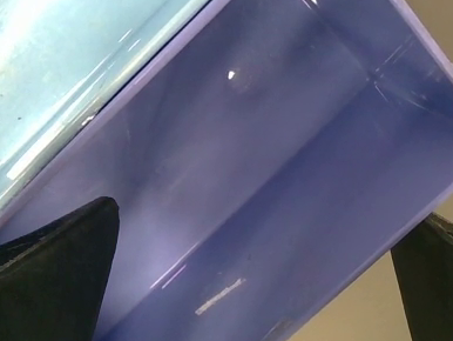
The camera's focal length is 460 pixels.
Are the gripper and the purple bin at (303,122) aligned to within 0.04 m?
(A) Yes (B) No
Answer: (A) Yes
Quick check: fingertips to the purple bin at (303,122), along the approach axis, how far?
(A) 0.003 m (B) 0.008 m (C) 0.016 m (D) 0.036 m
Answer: (D) 0.036 m
